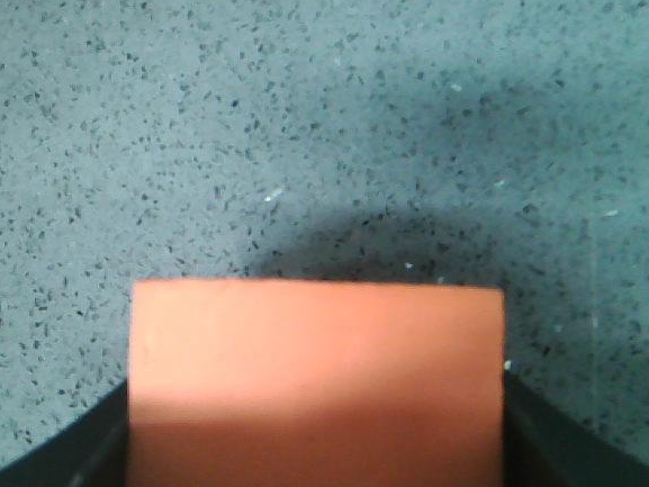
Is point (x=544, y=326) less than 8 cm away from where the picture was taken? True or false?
False

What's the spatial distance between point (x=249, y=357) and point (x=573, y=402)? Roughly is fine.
Approximately 12 cm

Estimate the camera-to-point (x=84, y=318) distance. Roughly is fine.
Approximately 17 cm

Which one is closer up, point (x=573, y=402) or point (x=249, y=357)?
Point (x=249, y=357)

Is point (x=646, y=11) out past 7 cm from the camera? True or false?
True

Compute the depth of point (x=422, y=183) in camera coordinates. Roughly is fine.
Approximately 17 cm

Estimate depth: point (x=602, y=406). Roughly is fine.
Approximately 16 cm

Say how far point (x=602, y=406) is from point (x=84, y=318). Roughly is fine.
Approximately 15 cm

